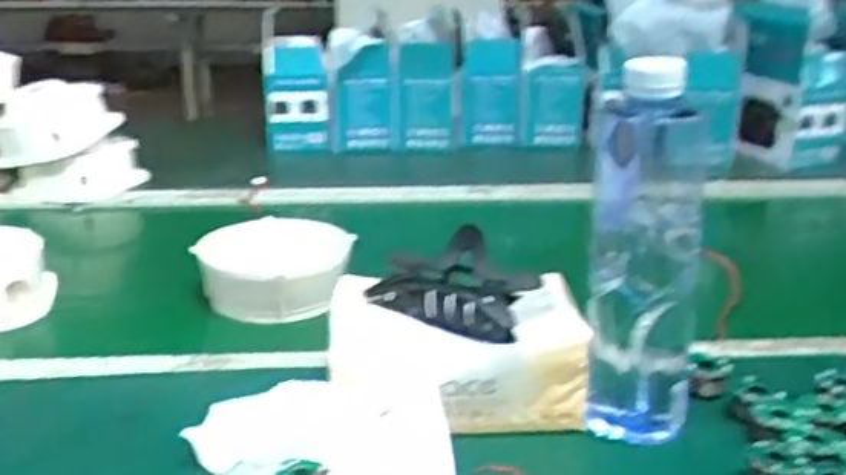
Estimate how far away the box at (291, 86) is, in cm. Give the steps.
Endpoints: (292, 35), (299, 151)
Real span ~ 17.0 cm
Span in the image = sqrt((299 - 292)**2 + (151 - 35)**2) = 116 px
Focal length ~ 860 px
Distance from the camera = focal length * real span / span in the image = 860 * 17.0 / 116 = 126.0 cm
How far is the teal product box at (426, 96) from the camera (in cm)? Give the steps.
Endpoints: (427, 42), (427, 151)
Real span ~ 15.8 cm
Span in the image = 151 - 42 = 109 px
Distance from the camera = focal length * real span / span in the image = 860 * 15.8 / 109 = 124.7 cm
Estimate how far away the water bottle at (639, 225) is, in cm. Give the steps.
Endpoints: (658, 56), (632, 443)
Real span ~ 23.8 cm
Span in the image = sqrt((658 - 632)**2 + (443 - 56)**2) = 388 px
Distance from the camera = focal length * real span / span in the image = 860 * 23.8 / 388 = 52.8 cm
